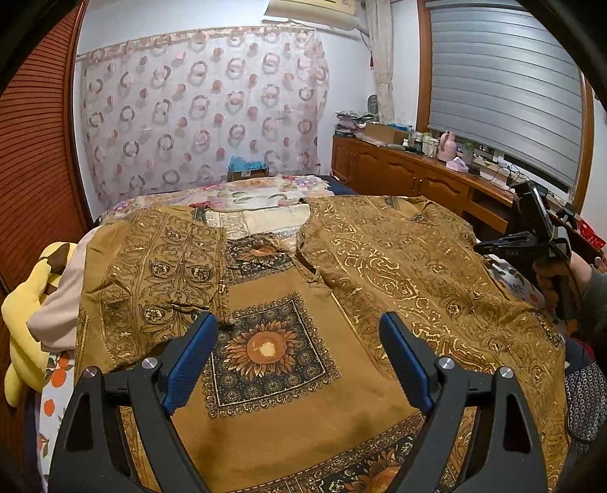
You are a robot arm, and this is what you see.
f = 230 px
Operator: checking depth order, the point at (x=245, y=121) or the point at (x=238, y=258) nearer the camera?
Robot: the point at (x=238, y=258)
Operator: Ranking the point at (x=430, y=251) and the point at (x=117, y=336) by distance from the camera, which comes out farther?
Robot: the point at (x=430, y=251)
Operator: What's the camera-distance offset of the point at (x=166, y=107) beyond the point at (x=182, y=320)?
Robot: approximately 122.6 cm
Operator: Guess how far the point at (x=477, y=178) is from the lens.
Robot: approximately 107.6 cm
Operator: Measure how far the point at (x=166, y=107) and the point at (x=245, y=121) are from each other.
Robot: approximately 70.0 cm
